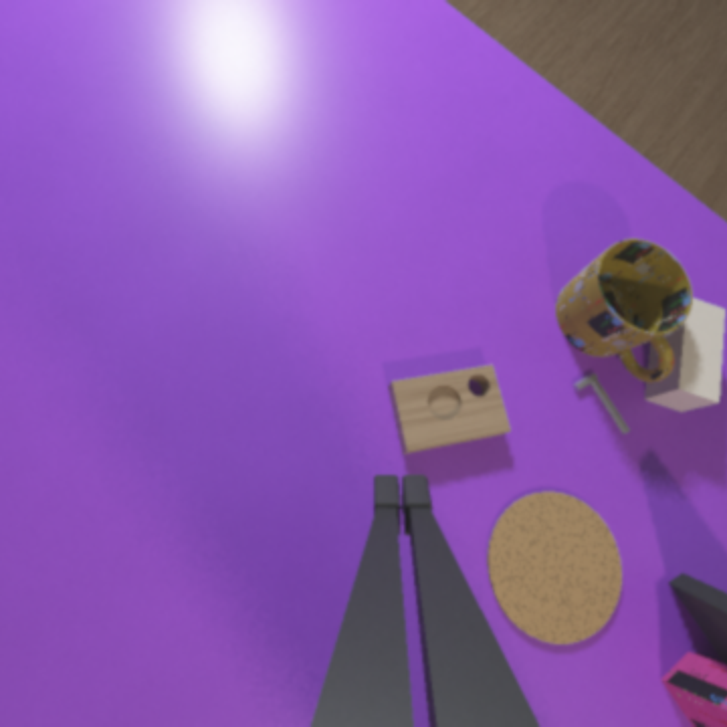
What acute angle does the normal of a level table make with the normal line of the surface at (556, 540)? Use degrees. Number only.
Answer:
0
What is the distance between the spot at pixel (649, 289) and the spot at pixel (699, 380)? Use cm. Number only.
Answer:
8.2
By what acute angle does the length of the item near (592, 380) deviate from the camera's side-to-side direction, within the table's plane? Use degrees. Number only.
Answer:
61
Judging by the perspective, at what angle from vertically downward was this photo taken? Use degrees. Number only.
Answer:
18
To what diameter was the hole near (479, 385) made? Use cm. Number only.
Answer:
1.8
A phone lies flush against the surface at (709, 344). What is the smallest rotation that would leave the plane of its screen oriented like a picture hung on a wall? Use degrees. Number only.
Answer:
90
